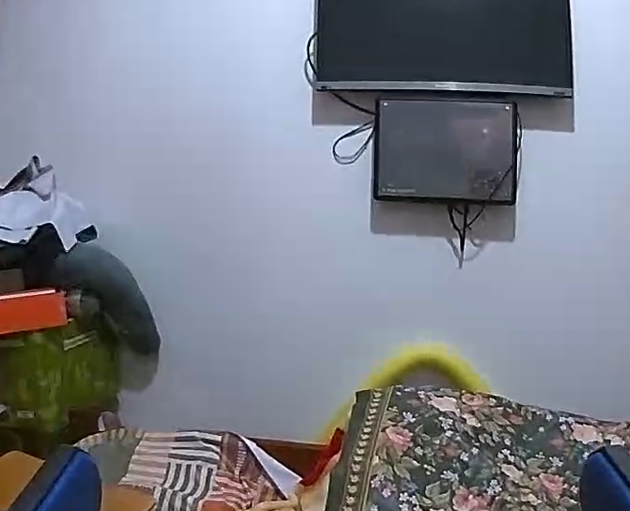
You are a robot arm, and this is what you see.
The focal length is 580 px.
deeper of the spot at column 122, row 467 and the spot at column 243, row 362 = spot at column 243, row 362
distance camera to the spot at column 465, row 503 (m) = 0.7
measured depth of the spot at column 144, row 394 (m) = 1.9
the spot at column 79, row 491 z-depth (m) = 0.1
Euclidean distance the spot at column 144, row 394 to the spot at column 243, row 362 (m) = 0.4
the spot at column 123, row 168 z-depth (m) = 1.8
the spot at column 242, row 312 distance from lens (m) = 1.8
